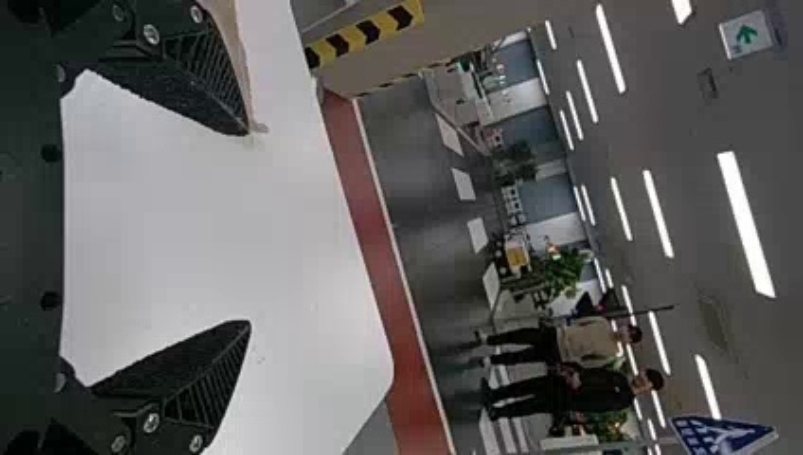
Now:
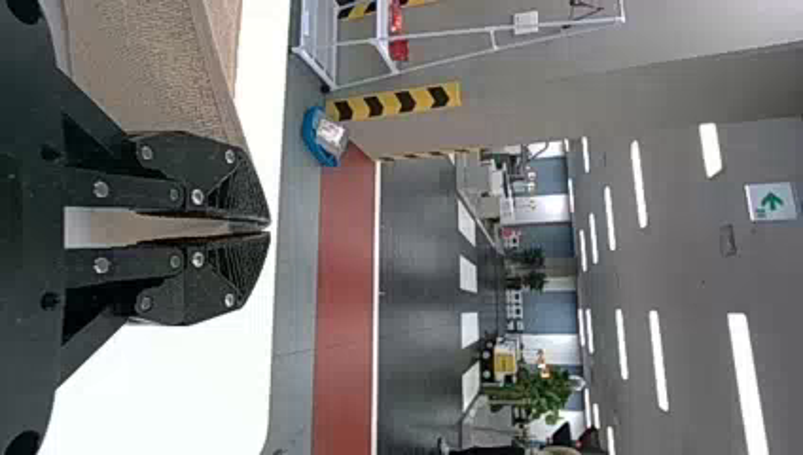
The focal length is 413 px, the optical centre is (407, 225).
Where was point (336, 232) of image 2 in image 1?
hidden
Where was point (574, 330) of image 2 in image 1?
[574, 209]
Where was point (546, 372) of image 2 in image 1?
[556, 254]
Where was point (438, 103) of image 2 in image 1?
[402, 23]
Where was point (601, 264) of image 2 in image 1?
[587, 139]
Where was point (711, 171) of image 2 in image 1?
[681, 16]
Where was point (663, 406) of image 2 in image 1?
[670, 255]
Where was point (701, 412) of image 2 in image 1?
[704, 250]
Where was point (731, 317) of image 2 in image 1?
[721, 157]
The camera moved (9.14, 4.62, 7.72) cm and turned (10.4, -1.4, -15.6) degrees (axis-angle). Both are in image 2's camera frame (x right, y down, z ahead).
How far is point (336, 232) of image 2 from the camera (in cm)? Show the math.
Same point in image 1: hidden, so can't triangulate
Depth ≈ 248.1 cm
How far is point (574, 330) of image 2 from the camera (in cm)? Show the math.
Same point in image 1: (574, 209)
Lens distortion: small
Without the rotation = (574, 209) rotated by (-10.4, 1.4, 15.6) degrees = (577, 332)
Disparity in x = 577 - 574 = 3 px, too small to triangulate
Depth ≈ 1297.0 cm
